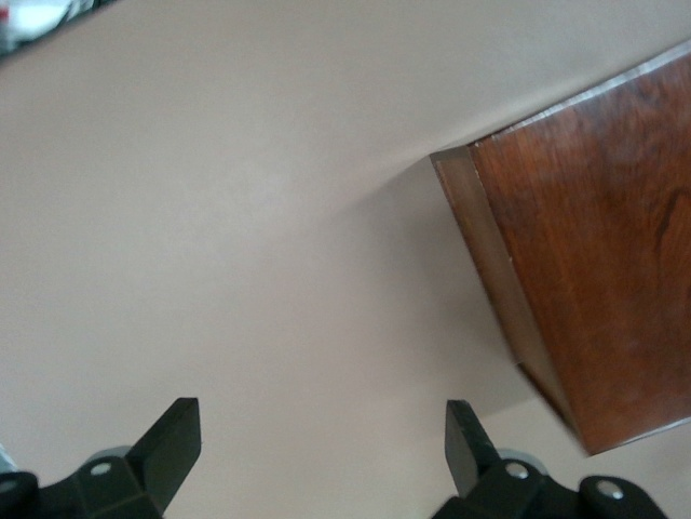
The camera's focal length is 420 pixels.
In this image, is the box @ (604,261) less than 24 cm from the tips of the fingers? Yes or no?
No
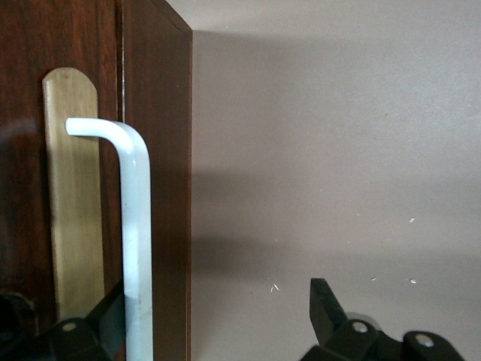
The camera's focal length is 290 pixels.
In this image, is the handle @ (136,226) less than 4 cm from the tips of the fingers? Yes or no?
No
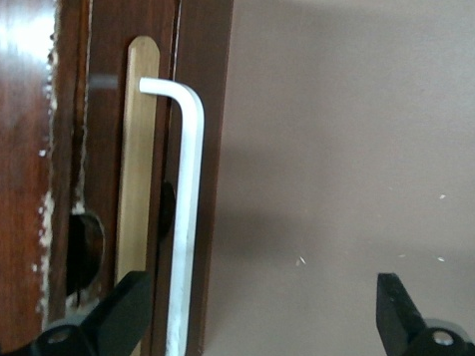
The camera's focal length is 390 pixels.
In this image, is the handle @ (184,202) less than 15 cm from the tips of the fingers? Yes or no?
Yes
